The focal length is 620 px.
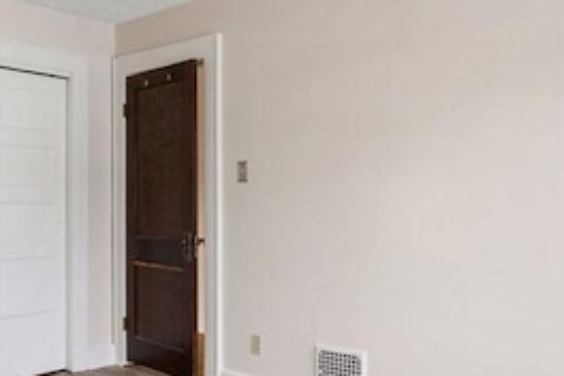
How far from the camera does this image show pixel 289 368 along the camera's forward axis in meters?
3.62

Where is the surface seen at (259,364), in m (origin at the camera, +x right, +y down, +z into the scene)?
(-0.15, 1.08, 3.74)

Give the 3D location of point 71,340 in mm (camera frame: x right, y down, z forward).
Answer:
(-1515, 1098, 4214)

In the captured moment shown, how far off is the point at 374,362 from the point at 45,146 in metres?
2.58

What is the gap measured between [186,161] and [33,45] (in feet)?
4.31

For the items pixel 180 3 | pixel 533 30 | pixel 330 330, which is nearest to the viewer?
pixel 533 30

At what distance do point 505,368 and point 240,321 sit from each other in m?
1.54

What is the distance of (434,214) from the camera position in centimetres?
317

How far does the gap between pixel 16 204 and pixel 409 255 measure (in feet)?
8.30

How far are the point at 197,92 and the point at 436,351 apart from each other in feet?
7.03

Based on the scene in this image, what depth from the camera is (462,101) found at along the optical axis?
10.2ft

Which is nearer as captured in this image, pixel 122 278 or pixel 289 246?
pixel 289 246

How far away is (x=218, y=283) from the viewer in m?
3.90

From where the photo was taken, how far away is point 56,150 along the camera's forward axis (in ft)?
13.8

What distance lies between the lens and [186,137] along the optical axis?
13.4 ft

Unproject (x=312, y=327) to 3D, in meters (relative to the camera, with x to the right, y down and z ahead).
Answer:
(0.16, 0.80, 3.54)

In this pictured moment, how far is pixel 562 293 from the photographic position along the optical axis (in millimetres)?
2847

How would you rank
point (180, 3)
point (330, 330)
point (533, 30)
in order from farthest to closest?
point (180, 3) > point (330, 330) > point (533, 30)

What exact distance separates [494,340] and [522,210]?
2.01 feet

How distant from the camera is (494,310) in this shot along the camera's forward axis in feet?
9.85

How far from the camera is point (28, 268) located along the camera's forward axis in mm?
4022

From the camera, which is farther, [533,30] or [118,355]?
[118,355]
